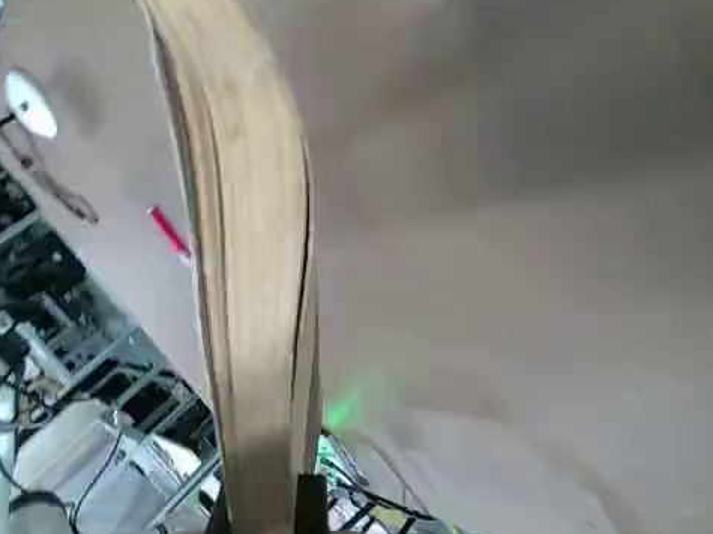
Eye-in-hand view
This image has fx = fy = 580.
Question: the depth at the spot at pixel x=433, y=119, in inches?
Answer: 20.4 in

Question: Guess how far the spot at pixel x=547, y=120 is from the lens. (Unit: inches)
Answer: 17.8 in

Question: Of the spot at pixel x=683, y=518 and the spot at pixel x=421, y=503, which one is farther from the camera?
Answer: the spot at pixel x=421, y=503

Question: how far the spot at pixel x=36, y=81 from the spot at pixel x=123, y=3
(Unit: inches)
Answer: 17.5 in

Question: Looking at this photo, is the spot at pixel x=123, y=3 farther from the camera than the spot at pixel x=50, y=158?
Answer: no

